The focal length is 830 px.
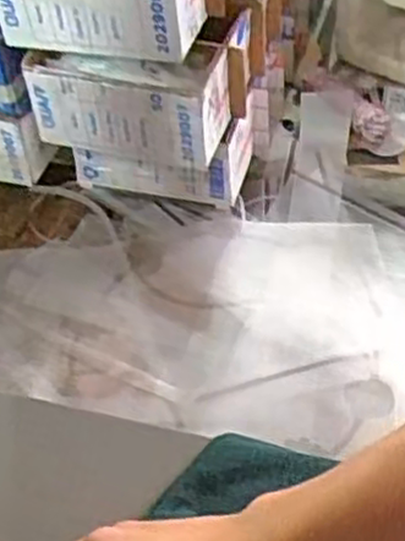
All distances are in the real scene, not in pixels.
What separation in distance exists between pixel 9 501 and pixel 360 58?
0.647 m

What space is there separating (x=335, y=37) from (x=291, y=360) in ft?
1.379

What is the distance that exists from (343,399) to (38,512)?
0.911ft

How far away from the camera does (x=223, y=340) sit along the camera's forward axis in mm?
711

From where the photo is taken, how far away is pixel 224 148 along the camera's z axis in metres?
0.748

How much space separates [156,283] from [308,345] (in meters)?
0.154

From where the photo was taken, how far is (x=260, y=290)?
0.741 metres

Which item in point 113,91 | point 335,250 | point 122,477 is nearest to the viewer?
point 122,477

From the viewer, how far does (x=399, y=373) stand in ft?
2.278

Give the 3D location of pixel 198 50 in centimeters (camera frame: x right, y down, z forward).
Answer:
(-0.2, -18.2, 70.3)

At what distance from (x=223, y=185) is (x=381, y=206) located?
0.537 ft

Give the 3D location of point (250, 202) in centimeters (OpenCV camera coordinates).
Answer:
(4.8, -6.7, 82.6)

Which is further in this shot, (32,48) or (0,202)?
(0,202)

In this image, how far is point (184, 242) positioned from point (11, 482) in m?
0.342

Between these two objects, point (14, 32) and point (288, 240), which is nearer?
point (14, 32)

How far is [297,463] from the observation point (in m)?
0.500

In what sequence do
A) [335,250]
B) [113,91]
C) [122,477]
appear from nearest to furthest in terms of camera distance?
[122,477] < [113,91] < [335,250]

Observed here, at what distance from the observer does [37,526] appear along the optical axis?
1.632 ft

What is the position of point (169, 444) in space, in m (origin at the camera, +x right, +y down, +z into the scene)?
(-0.021, 0.110, 0.524)

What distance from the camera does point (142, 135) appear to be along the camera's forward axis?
0.704 m

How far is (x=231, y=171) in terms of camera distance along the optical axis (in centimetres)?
77.0

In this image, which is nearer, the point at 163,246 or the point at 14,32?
the point at 14,32

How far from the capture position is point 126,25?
0.656 metres
